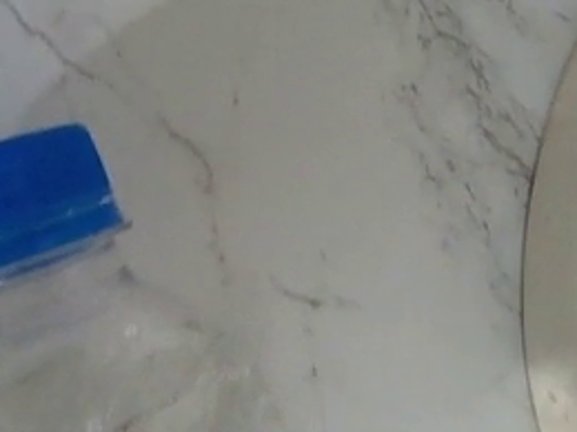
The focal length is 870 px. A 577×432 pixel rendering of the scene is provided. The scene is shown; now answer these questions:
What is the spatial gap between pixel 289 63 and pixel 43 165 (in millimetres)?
76

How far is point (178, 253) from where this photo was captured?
0.173m

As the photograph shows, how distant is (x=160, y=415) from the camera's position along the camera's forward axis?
0.130 meters

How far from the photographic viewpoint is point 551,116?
0.767 ft

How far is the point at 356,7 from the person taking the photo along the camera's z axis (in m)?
0.198

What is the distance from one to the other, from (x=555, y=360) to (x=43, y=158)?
150 mm

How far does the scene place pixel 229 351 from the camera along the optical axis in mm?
180

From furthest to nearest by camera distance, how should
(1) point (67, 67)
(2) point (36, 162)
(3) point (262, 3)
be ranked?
(3) point (262, 3) → (1) point (67, 67) → (2) point (36, 162)

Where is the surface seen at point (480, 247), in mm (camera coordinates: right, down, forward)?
(47, 8, 223)

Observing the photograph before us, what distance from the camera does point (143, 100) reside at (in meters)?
0.168

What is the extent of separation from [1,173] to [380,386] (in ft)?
0.374

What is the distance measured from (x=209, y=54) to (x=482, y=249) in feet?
0.294

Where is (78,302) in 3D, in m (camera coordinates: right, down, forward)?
(-0.032, 0.013, 0.130)

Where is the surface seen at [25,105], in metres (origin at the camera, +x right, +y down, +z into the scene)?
(-0.047, -0.020, 0.154)

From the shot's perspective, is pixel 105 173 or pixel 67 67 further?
pixel 67 67

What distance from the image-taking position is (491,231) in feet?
0.739

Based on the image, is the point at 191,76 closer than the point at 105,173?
No

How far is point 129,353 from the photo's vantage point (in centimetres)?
13.1

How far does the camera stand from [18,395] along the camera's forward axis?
12.7cm

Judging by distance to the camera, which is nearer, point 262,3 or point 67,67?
point 67,67

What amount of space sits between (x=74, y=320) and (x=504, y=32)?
5.60 inches

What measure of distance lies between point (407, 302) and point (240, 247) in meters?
0.049

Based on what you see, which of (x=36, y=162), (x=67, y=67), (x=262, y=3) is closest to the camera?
(x=36, y=162)
